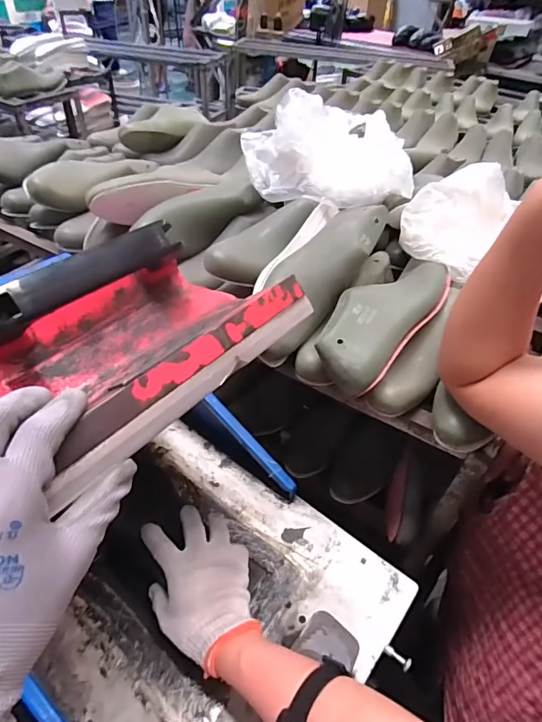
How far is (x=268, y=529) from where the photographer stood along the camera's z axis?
25.98 inches

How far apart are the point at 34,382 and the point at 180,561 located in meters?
0.32

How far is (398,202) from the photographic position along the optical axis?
72.1 centimetres

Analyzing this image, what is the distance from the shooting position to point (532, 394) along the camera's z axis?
43.2 cm

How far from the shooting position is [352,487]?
2.471ft

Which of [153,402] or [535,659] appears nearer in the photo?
[153,402]

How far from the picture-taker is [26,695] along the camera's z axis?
18.13 inches

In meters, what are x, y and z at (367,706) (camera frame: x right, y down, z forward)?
(0.074, 0.263, 0.343)

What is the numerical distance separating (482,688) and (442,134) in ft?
4.34

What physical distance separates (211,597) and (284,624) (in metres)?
0.13

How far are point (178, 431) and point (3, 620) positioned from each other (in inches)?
22.82

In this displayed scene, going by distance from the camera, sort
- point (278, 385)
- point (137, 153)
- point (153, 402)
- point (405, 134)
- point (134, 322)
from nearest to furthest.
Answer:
1. point (153, 402)
2. point (134, 322)
3. point (278, 385)
4. point (137, 153)
5. point (405, 134)

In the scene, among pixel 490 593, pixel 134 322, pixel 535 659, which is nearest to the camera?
pixel 134 322

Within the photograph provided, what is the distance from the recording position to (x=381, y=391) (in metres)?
0.55

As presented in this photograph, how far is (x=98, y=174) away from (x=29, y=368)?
0.66 m

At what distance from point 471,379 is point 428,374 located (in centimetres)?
9.9

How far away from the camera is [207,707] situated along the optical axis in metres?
0.50

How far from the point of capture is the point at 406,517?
0.67 meters

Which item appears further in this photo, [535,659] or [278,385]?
[278,385]

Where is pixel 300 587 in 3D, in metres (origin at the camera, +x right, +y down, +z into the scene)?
(0.040, 0.303, 0.604)

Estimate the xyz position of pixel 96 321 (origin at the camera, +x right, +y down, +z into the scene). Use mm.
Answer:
(-131, -29, 338)

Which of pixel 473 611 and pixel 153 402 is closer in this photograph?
pixel 153 402

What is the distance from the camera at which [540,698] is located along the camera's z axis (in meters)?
0.56
